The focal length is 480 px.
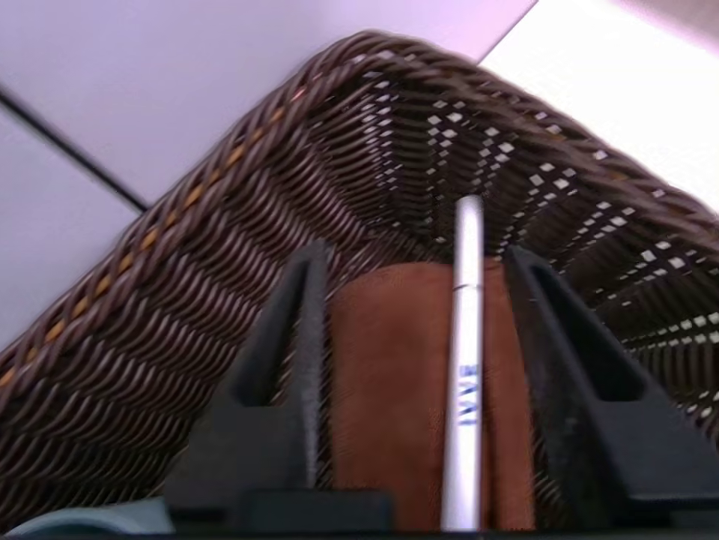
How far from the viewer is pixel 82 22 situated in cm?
11.5

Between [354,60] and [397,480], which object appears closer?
[397,480]

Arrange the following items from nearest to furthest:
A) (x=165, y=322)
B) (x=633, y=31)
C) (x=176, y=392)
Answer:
(x=165, y=322), (x=176, y=392), (x=633, y=31)

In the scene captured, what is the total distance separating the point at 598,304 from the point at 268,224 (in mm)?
140

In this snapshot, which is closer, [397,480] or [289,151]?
[397,480]

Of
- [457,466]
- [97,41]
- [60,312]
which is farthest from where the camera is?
[60,312]

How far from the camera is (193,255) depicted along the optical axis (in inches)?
7.02

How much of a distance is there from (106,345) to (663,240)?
192 mm

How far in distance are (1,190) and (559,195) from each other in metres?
0.17

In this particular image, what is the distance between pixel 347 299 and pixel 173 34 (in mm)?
108

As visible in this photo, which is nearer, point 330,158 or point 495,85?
point 495,85

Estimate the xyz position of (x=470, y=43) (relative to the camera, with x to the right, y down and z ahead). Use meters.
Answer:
(0.066, -0.133, 0.281)

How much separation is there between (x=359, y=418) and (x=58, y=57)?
133 mm

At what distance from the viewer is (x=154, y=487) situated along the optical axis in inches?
9.31

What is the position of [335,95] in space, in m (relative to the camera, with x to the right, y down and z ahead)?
(-0.009, -0.065, 0.181)

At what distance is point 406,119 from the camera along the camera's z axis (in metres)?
0.19

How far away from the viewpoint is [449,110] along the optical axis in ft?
0.59

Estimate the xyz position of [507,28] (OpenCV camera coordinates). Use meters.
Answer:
(0.096, -0.156, 0.307)

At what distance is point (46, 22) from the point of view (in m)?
0.11

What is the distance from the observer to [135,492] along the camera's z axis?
0.23m

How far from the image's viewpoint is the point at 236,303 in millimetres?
210

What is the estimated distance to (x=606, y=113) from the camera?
0.28m

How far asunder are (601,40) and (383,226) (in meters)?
0.19
